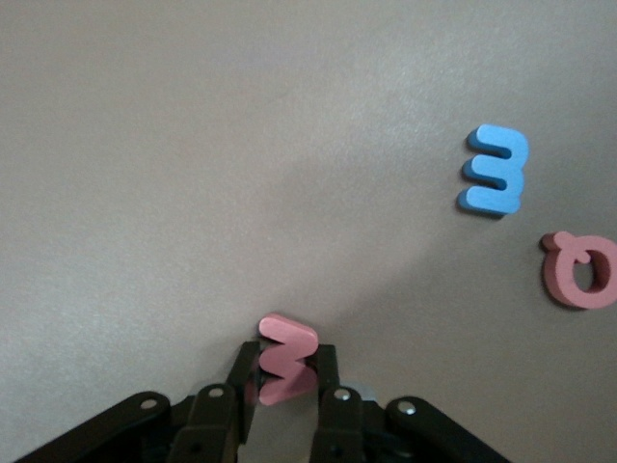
Range to the red w-shaped letter @ x=286, y=358? Approx. 6.0 inches.
I need to know: is the surface at x=184, y=346 nearer the camera than the surface at x=482, y=449 is? Answer yes or no. No.
So how far away from us is the surface at x=86, y=216 in this picture? Approx. 6.2 inches.
What's the depth of the surface at x=495, y=263 in this frame? Approx. 6.5 inches.
How far does the surface at x=7, y=183 lie from the point of view of this shot? Approx. 6.1 inches.
What's the depth to the surface at x=198, y=263? Approx. 6.3 inches.
What's the z-distance of the surface at x=491, y=111 from the camera? Approx. 6.6 inches.
